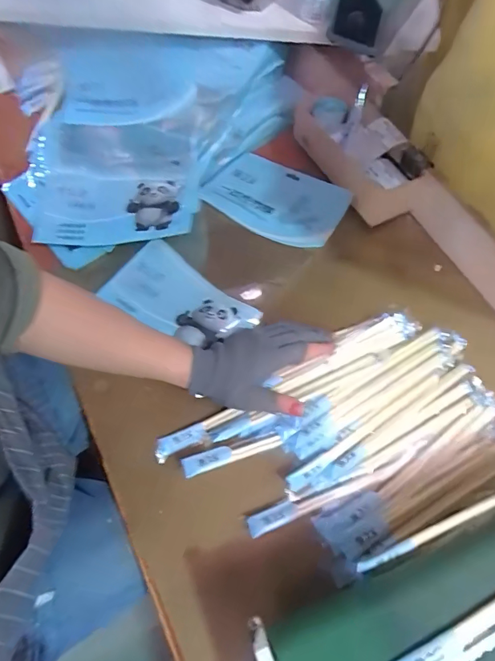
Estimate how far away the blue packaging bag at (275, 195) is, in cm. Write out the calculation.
Opposite edges: (213, 178), (337, 225)
True size ≈ 18.8 cm
Size in the image = √((337 − 213)² + (225 − 178)²) = 133 px
Focal length ≈ 440 px
Distance from the camera = focal length × true size ÷ size in the image = 440 × 18.8 ÷ 133 = 62.2 cm
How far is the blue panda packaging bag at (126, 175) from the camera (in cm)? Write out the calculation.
Opposite edges: (35, 180), (198, 180)
True size ≈ 22.3 cm
Size in the image = 198 − 35 = 163 px
Distance from the camera = focal length × true size ÷ size in the image = 440 × 22.3 ÷ 163 = 60.2 cm
